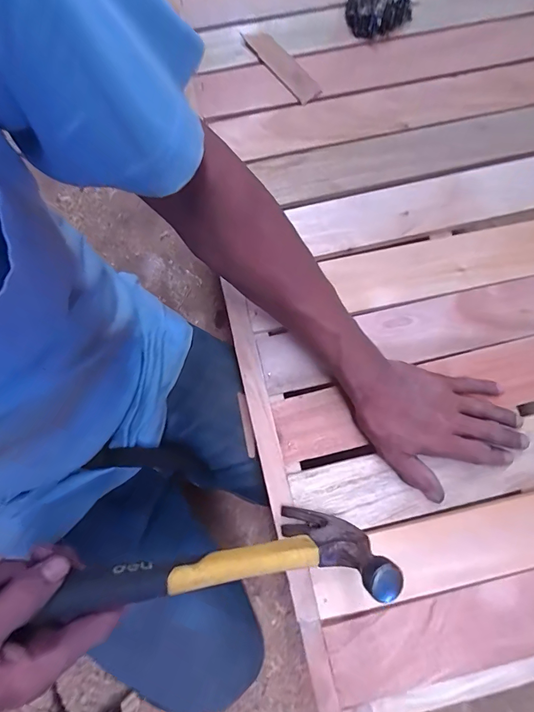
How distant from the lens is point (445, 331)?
0.444 metres

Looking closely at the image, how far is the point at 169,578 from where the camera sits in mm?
285

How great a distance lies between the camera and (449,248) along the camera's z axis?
18.54 inches

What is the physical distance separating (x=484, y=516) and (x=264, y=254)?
35.7 centimetres

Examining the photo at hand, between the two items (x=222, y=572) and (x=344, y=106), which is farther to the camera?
(x=344, y=106)

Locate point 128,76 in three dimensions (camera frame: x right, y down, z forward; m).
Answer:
(-0.076, -0.153, 0.206)

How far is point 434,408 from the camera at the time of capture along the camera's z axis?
1.271 feet

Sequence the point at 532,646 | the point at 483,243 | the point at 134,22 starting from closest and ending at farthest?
the point at 134,22 < the point at 532,646 < the point at 483,243

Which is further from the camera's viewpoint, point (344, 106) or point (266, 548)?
point (344, 106)

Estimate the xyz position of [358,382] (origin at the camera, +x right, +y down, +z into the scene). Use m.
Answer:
(0.091, 0.027, 0.371)

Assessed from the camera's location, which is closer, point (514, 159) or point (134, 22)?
point (134, 22)

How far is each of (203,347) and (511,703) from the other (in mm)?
831

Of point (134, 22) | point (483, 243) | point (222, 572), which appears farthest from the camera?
point (483, 243)

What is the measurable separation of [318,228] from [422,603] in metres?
0.432

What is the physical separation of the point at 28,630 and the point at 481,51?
843mm

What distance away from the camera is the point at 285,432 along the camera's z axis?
0.418m

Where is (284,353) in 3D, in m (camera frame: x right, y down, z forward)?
(0.021, -0.002, 0.442)

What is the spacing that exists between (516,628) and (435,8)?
0.827 meters

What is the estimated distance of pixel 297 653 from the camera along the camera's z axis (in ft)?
2.257

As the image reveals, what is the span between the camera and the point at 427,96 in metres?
0.524

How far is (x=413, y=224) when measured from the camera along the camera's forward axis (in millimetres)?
481

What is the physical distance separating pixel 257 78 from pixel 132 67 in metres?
0.425

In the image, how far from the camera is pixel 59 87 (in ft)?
0.630
